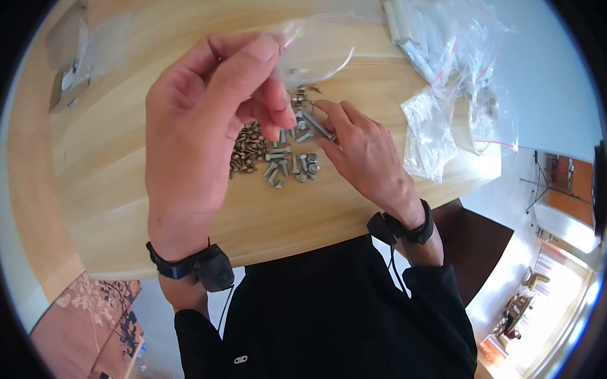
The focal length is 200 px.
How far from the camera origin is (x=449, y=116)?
0.949 feet

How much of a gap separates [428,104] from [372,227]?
0.23m

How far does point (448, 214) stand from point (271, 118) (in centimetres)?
91.5

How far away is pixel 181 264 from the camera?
156 mm

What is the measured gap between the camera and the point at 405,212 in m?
0.21

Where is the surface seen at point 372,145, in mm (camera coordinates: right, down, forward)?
(74, -48, 205)

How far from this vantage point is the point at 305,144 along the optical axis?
0.919 feet

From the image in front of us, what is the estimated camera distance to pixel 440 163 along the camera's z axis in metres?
0.31

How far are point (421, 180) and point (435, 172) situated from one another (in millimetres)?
38

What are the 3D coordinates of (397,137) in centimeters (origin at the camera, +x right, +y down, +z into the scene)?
(15.7, -8.6, 30.1)

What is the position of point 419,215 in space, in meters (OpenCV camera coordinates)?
(0.153, 0.034, 0.230)

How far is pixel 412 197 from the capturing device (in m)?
0.22

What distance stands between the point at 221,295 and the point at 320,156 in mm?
345

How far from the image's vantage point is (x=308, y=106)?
269mm

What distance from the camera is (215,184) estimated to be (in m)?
0.13

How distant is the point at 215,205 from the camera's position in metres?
0.13

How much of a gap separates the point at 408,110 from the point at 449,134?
0.12 meters
